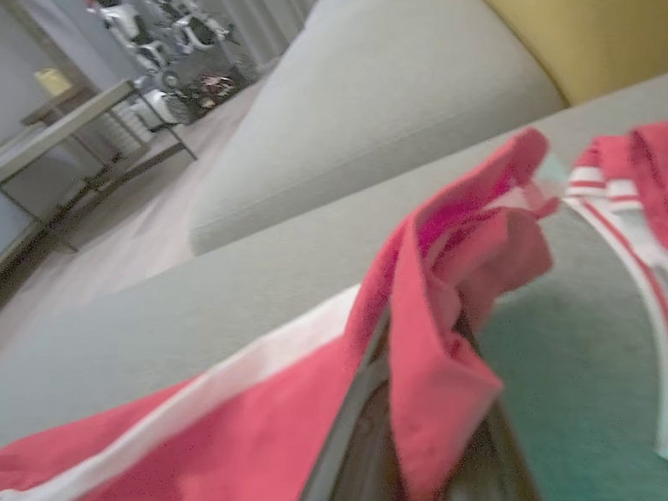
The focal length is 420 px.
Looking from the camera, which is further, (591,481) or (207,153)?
(207,153)

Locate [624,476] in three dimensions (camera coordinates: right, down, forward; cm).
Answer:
(9.3, 7.4, 11.8)

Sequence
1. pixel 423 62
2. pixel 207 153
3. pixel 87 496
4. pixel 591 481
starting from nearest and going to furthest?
pixel 591 481 < pixel 87 496 < pixel 423 62 < pixel 207 153

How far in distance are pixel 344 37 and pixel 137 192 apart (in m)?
1.906

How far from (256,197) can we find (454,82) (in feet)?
0.984

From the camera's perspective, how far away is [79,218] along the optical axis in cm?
277.6

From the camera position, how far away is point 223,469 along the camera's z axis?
172 millimetres

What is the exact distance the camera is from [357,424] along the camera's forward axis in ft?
0.220

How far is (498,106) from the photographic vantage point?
475 millimetres

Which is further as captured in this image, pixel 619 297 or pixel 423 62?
pixel 423 62

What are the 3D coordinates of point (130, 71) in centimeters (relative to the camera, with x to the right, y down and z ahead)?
(-158.8, -142.4, 371.9)

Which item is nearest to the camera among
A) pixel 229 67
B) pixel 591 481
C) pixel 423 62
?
pixel 591 481

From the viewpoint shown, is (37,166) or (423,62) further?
(37,166)

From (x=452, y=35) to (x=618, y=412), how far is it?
63.7 cm

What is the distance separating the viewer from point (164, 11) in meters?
3.189

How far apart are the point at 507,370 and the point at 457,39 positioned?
0.581m

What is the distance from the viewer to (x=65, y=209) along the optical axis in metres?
2.684

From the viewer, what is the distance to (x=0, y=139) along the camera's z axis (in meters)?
2.755

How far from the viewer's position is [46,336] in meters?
0.519

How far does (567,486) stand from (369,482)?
0.108 m

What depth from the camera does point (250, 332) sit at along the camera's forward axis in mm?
287

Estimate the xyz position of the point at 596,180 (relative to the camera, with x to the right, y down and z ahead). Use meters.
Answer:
(0.135, -0.037, 0.199)

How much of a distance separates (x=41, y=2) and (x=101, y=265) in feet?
8.274
